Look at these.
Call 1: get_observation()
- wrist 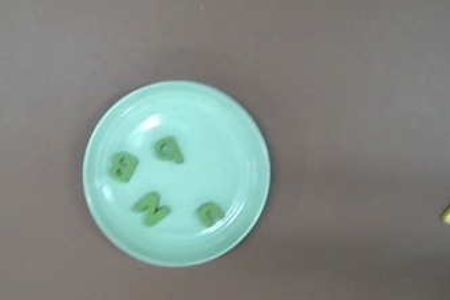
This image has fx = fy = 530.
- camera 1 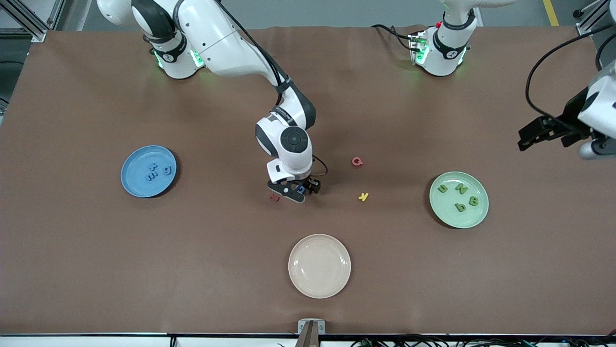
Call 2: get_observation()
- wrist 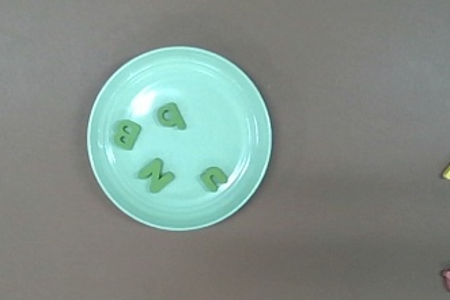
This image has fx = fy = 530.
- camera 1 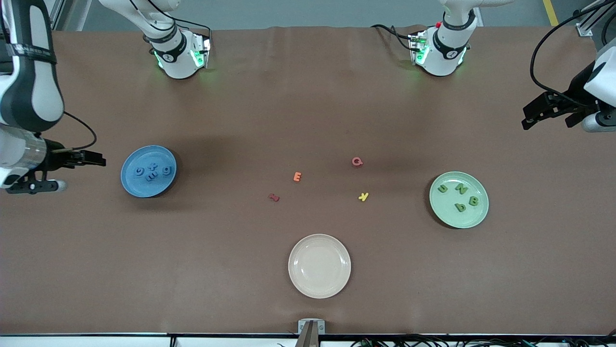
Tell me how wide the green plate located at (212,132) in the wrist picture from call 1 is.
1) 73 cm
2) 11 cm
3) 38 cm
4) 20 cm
4)
